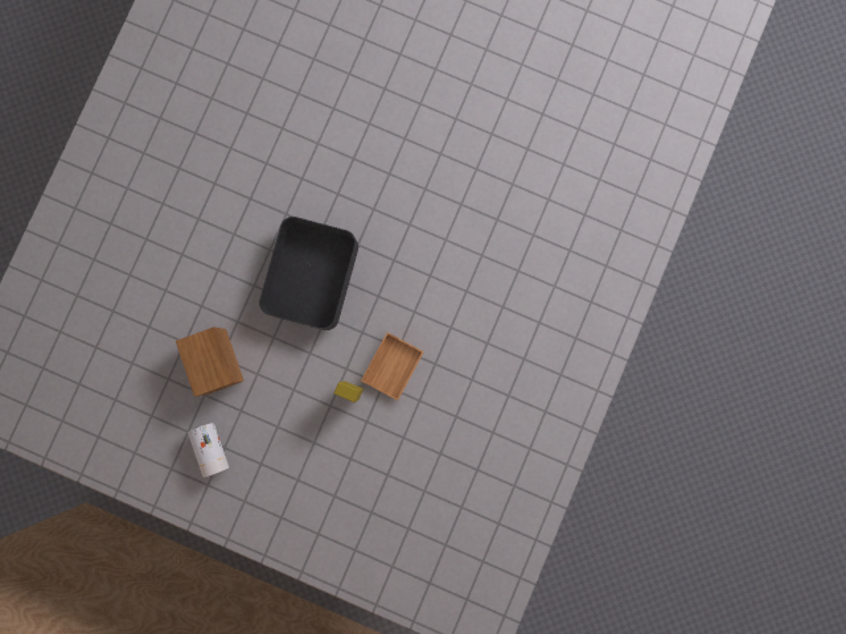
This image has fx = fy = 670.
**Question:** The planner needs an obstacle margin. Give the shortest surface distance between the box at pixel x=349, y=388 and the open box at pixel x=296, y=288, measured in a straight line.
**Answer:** 6.8 cm

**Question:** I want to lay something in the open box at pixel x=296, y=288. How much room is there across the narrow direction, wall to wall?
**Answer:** 9.5 cm

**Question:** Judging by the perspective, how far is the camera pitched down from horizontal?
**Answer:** 86°

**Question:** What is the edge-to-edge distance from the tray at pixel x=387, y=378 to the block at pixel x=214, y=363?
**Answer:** 15.1 cm

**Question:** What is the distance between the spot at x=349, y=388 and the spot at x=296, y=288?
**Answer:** 16.1 cm

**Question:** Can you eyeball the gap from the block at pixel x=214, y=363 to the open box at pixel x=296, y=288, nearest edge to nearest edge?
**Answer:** 5.8 cm

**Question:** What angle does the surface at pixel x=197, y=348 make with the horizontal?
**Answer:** 0°

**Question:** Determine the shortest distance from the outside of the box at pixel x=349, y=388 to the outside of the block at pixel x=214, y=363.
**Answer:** 12.4 cm

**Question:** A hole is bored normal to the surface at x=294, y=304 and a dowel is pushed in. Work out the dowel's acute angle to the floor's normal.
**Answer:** 0°

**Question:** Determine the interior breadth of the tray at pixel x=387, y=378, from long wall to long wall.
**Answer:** 5.0 cm

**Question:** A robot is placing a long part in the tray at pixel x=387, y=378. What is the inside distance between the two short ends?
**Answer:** 6.7 cm

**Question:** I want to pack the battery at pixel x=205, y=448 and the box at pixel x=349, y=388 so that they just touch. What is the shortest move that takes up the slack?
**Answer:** 16.1 cm

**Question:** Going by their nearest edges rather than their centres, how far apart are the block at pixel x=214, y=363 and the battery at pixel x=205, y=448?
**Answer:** 3.6 cm

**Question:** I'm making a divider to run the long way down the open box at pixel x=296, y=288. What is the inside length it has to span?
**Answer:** 12.5 cm

